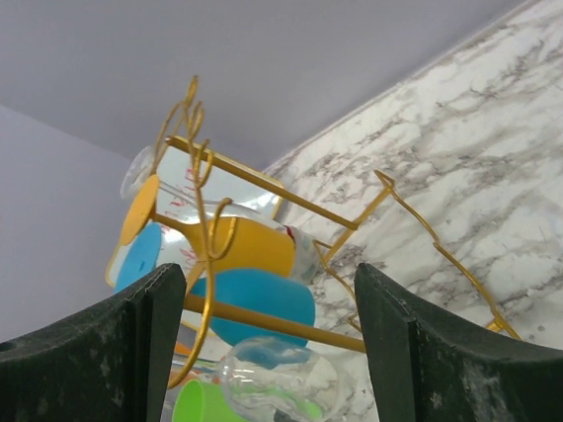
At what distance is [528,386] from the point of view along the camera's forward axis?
0.150 feet

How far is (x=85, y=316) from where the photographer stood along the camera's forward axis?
0.092 meters

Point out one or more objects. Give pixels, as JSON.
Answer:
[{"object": "wine glass rack", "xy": [289, 326]}]

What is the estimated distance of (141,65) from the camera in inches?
28.42

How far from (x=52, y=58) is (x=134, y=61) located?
16.1 centimetres

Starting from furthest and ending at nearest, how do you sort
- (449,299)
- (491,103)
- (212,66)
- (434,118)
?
(212,66) > (434,118) > (491,103) > (449,299)

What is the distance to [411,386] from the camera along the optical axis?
3.23 inches

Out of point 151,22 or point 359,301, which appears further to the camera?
point 151,22

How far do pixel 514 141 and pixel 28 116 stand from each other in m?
0.969

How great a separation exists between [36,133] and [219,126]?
431 millimetres

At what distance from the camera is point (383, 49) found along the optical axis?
64.2 centimetres

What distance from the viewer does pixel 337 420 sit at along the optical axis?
0.504 metres

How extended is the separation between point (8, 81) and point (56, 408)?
94.5 cm

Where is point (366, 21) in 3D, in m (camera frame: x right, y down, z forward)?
(0.132, -0.292, 0.601)

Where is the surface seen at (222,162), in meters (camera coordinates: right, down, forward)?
(-0.066, -0.054, 0.440)

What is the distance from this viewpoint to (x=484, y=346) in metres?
0.068

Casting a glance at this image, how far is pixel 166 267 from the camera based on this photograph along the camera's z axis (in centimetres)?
13.5

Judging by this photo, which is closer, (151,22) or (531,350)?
(531,350)
